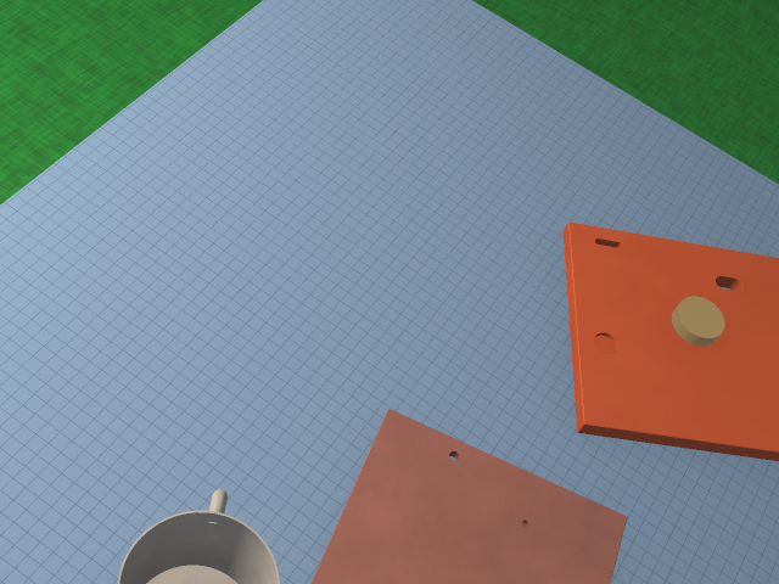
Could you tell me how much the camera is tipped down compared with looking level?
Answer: approximately 53 deg
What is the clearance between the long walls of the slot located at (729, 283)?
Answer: approximately 0.6 inches
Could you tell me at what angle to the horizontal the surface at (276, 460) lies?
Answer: approximately 0 deg
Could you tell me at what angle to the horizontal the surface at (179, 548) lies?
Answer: approximately 87 deg
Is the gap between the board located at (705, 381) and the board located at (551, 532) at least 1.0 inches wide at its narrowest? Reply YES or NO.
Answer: YES
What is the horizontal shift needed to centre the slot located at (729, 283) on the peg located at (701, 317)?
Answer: approximately 2.6 inches
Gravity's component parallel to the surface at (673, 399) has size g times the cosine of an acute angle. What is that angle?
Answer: approximately 90 deg
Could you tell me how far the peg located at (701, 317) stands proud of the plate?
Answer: approximately 0.5 inches
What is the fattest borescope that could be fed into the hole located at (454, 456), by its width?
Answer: approximately 0.3 inches
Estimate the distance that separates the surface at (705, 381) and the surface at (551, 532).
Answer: approximately 7.9 inches
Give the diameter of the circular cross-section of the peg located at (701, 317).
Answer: approximately 1.7 inches
